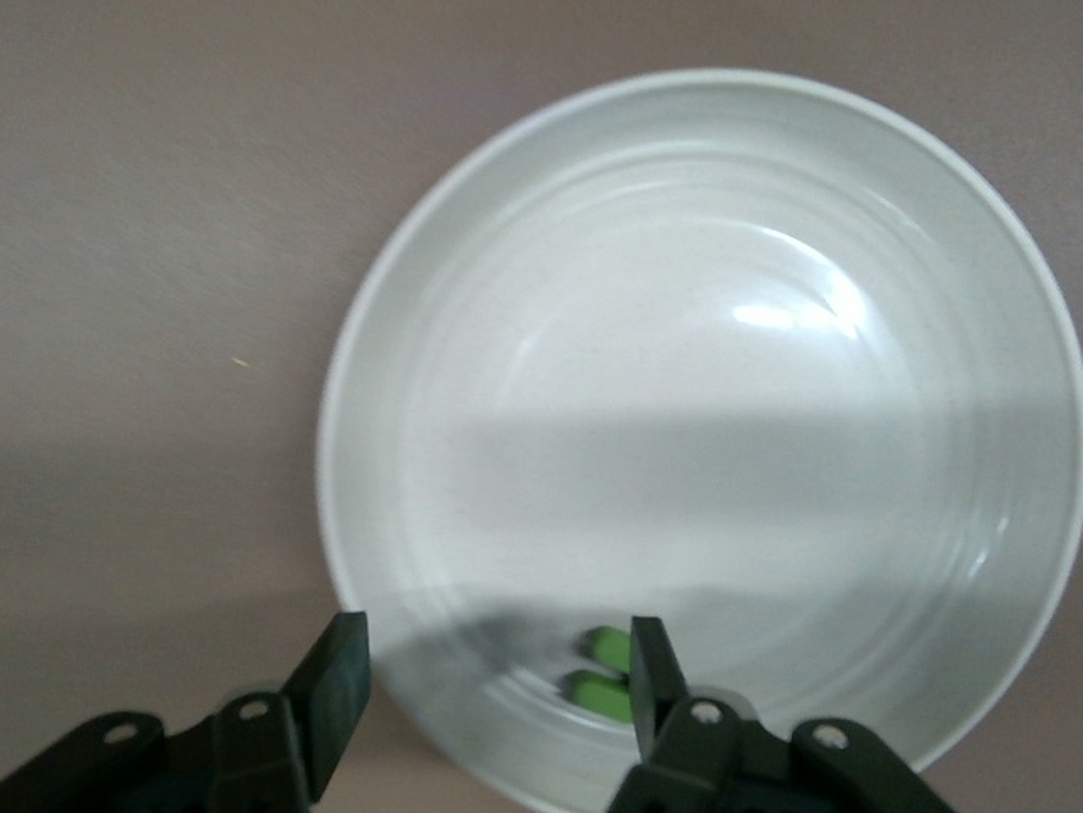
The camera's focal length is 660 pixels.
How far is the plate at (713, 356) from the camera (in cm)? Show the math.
True span ≈ 16.9 cm
Edge pixels: (652, 75), (732, 690)
Span in pixels = √((732 − 652)² + (690 − 75)²) = 620 px
Depth = focal length × true span ÷ span in pixels = 660 × 16.9 ÷ 620 = 18.0 cm
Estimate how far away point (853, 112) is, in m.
0.159
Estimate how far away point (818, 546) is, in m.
0.190
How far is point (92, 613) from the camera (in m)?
0.187
